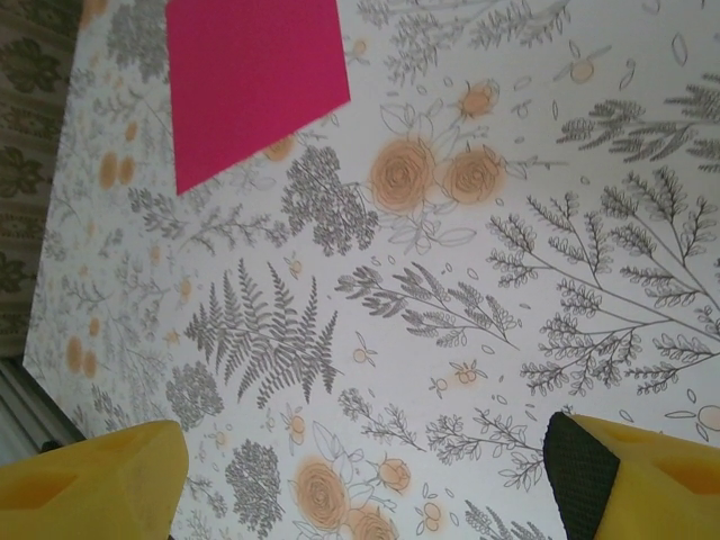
Prompt: How far off are the gripper fingertips from the paper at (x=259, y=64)?
Response: From the end effector fingertips to the paper it is 12.0 inches.

